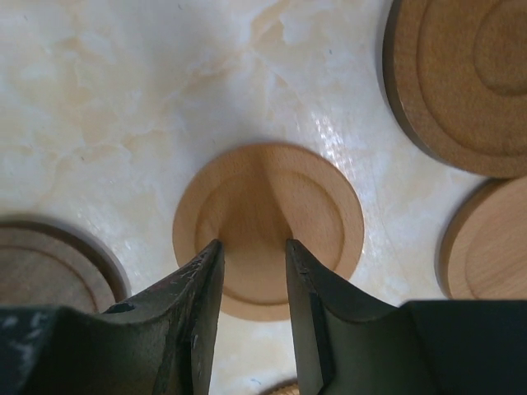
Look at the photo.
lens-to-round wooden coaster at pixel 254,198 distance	14.7 centimetres
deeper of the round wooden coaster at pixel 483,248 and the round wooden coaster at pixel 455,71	The round wooden coaster at pixel 483,248
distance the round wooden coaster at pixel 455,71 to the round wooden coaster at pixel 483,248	8.7 centimetres
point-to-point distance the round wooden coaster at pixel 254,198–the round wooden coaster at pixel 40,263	10.5 centimetres
